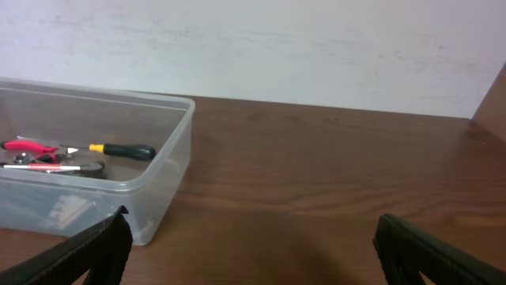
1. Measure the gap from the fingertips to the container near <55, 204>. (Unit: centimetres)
22.5 cm.
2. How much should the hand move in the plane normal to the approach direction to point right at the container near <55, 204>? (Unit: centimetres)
17.8 cm to the left; 7.7 cm down.
